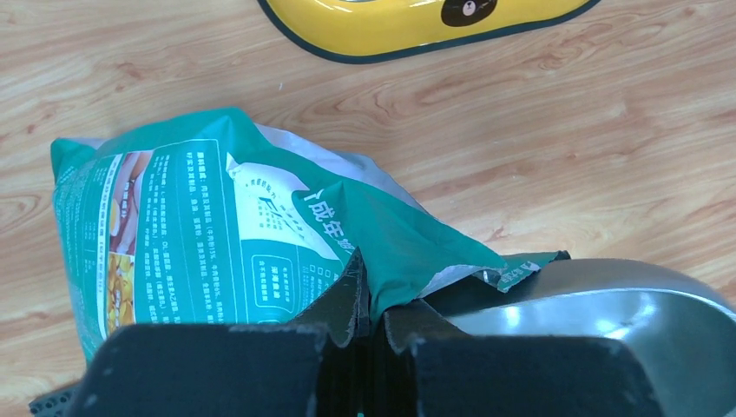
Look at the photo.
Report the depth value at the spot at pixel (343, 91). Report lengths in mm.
Around 370 millimetres.
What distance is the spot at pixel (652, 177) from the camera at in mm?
Around 395 millimetres.
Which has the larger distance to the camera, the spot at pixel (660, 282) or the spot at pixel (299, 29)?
The spot at pixel (299, 29).
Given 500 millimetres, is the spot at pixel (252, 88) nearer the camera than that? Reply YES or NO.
YES.
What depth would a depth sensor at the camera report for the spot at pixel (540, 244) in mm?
Around 400 millimetres.
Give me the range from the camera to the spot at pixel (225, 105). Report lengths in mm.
Around 367 millimetres.
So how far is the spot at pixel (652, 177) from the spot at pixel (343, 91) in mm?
Around 337 millimetres.
